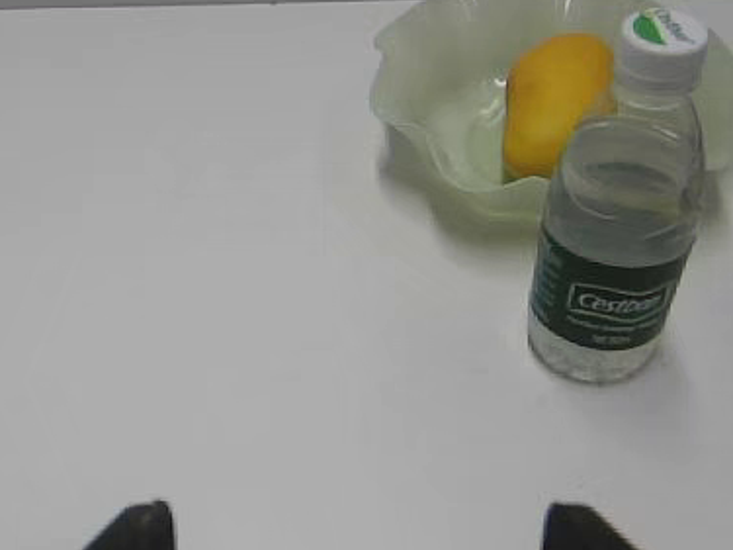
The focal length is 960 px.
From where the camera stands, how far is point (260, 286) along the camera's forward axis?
502mm

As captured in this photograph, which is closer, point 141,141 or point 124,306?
point 124,306

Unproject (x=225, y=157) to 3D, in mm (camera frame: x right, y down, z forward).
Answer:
(-85, -71, 580)

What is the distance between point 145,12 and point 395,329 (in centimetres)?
35.4

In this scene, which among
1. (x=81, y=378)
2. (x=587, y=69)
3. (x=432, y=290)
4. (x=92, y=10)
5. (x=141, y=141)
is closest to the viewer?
(x=81, y=378)

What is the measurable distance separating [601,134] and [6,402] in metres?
0.29

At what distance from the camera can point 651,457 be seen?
1.405 feet

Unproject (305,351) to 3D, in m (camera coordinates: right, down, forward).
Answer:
(-0.030, 0.037, 0.470)

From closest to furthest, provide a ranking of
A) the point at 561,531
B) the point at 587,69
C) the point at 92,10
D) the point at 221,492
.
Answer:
1. the point at 561,531
2. the point at 221,492
3. the point at 587,69
4. the point at 92,10

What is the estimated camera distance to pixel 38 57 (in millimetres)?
658

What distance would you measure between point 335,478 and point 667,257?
169 millimetres

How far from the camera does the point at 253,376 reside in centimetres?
45.8

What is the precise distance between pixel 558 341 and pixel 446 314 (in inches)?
2.55

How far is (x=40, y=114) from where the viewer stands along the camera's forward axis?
61.0 cm

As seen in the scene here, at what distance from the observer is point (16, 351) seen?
18.39 inches

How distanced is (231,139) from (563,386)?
0.26 meters

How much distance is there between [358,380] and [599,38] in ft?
0.88

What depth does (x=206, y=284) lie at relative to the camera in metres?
0.50

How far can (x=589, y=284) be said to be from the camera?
41.4 cm

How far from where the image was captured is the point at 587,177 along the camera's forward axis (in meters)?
0.39

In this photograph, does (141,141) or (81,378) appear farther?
(141,141)

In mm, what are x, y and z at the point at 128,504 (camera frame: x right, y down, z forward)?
(-102, 98, 407)

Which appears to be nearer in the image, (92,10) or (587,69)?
(587,69)
